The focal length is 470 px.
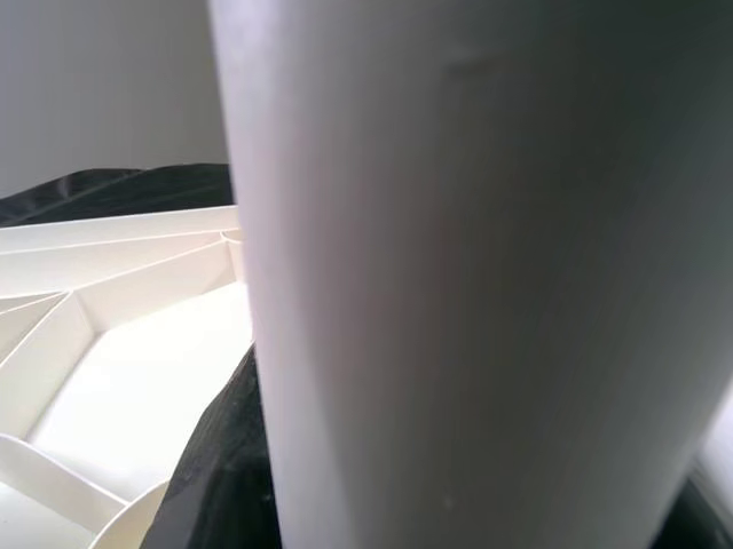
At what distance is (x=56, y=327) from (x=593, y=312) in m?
0.345

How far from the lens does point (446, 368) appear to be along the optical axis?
0.068 metres

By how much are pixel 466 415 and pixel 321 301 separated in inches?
1.11

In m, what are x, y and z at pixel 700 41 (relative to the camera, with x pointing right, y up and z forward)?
(0.042, 0.028, 0.058)

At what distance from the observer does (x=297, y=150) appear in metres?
0.069

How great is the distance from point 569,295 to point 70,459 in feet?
0.830

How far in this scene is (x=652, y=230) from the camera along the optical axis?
6.4cm

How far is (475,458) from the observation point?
72mm

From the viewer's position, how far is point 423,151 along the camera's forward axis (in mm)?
62

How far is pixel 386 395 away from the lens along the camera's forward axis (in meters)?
0.071

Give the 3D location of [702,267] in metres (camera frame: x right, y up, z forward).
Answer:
(0.050, 0.000, 0.069)

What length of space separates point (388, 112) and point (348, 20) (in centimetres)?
1.3

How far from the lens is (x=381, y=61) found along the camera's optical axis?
62 millimetres

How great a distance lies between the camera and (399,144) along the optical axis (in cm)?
6.3

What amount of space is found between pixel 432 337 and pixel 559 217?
0.024 meters

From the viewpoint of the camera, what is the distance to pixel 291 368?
8.0 cm

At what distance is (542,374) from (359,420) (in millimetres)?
29

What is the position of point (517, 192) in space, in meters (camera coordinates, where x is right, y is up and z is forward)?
(0.020, 0.010, 0.061)
